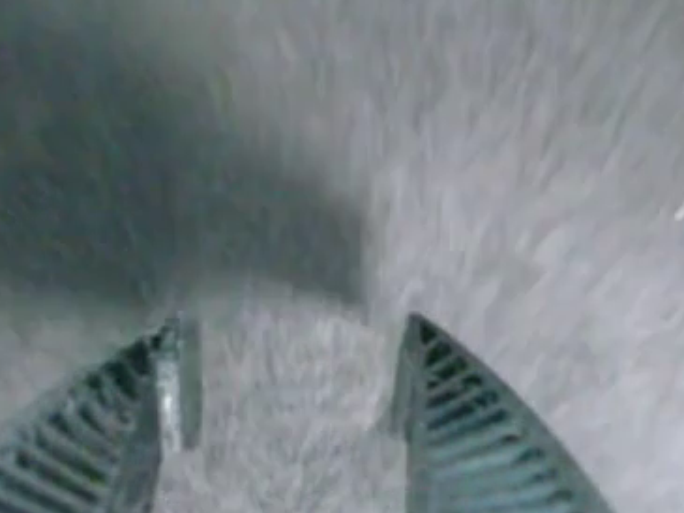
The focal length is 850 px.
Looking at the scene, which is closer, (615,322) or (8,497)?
(8,497)

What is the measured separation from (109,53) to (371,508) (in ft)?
0.287

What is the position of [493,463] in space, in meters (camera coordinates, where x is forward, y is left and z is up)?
(0.099, -0.017, -0.023)

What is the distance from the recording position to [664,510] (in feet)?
0.519

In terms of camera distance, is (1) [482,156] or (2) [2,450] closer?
(2) [2,450]

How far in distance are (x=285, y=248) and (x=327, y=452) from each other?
1.40 inches

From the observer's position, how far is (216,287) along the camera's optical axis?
0.456 ft

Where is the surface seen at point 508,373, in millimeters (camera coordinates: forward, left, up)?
(149, -28, -19)

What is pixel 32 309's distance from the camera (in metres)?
0.135

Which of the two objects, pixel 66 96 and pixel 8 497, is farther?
pixel 66 96

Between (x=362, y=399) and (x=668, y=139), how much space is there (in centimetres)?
6.6

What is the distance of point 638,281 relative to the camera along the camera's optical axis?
0.493ft

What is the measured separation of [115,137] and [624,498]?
0.106 meters

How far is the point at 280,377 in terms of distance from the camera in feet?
0.470

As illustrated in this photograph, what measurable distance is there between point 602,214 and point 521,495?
2.58 inches

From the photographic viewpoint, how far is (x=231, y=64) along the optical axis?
133mm

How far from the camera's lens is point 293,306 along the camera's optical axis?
0.141m

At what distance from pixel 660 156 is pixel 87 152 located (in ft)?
0.306

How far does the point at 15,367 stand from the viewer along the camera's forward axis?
136 millimetres

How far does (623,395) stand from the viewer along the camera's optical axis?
0.503 ft

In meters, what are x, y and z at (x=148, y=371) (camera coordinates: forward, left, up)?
(0.115, 0.026, -0.016)
